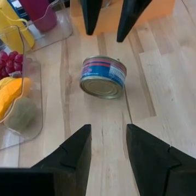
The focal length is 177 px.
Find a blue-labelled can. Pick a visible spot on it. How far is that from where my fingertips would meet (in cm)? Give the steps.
Where the fingertips would meet: pixel (109, 130), depth ~ 11.0 cm
Blue-labelled can: pixel (103, 77), depth ~ 28.8 cm
Forward = object depth - fingertip depth = 28.8 - 11.0 = 17.8 cm
Right of the fingertips ~ 0.6 cm
Down from the fingertips ~ -5.5 cm
Distance = sqrt(forward**2 + right**2 + down**2) = sqrt(17.8**2 + 0.6**2 + (-5.5)**2) = 18.6 cm
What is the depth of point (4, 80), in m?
0.411
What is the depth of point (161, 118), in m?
0.304
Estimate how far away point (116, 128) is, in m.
0.319
